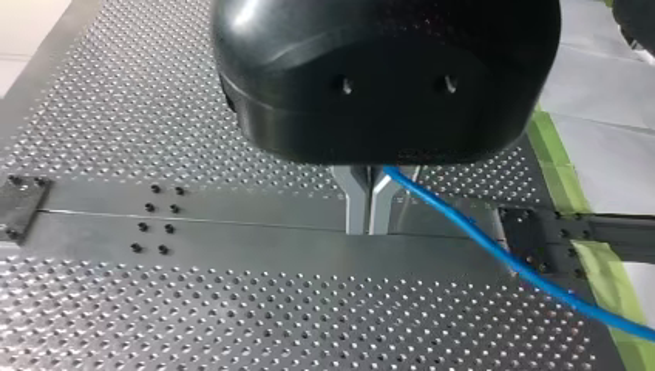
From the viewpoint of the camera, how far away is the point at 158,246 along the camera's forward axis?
0.55 meters

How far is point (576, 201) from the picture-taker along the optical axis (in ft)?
2.15

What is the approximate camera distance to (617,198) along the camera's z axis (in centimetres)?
66.9

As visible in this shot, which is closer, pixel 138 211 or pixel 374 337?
pixel 374 337

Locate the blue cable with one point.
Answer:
[493,251]

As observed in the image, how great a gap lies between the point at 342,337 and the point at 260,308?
0.310 ft

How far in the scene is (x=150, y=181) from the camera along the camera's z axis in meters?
0.61

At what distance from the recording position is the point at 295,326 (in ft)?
1.66

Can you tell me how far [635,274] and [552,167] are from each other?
0.616 feet

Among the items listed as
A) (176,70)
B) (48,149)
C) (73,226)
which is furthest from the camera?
(176,70)

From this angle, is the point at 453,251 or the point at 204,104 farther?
the point at 204,104

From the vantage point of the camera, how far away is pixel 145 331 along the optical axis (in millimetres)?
483

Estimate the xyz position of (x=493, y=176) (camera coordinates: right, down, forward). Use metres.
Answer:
(0.229, -0.033, 0.670)

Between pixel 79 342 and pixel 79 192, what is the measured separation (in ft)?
0.66

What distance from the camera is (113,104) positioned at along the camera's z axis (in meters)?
0.70

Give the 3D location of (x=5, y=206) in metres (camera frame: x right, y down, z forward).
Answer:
(-0.390, 0.007, 0.560)

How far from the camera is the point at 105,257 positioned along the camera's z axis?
0.53 metres

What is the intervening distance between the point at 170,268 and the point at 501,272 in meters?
0.39
